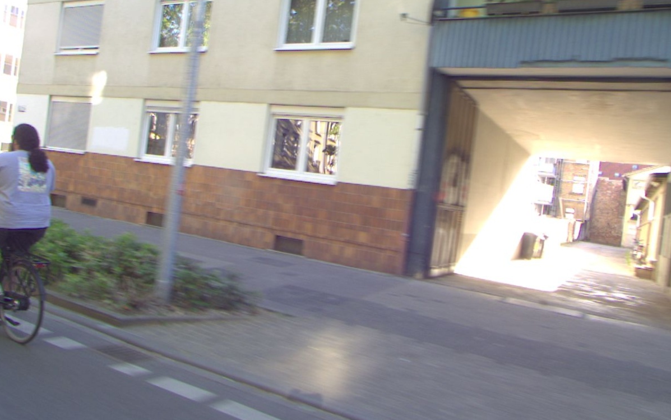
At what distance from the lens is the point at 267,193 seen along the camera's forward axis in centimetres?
1232

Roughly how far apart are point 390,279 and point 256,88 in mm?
5332

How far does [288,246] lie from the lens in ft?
40.2

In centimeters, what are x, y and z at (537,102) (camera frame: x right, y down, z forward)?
(421, -217, 1189)

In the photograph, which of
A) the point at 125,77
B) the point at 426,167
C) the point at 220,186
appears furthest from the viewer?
the point at 125,77

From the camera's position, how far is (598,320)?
898 centimetres

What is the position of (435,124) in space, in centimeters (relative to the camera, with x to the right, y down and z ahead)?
(189, -157, 1070)

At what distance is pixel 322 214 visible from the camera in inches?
461

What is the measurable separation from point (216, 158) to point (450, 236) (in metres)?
5.67

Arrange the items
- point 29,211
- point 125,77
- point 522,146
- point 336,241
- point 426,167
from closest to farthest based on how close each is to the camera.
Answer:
point 29,211 < point 426,167 < point 336,241 < point 125,77 < point 522,146

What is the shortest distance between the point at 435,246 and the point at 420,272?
56 centimetres

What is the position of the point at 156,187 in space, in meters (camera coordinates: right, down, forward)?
(-4.59, -0.55, 13.88)

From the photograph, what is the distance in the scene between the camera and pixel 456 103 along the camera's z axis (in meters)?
11.1

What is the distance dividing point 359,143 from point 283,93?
2.20m

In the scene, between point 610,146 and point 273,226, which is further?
point 610,146

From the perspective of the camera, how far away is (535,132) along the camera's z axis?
15764 millimetres

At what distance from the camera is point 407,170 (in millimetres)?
10971

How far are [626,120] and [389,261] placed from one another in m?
6.28

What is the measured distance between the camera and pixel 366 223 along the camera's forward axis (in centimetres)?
1128

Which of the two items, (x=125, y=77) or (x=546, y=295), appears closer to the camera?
(x=546, y=295)

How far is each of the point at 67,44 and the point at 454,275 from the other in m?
12.7

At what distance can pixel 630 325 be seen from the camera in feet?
29.2

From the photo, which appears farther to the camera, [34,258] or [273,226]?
[273,226]
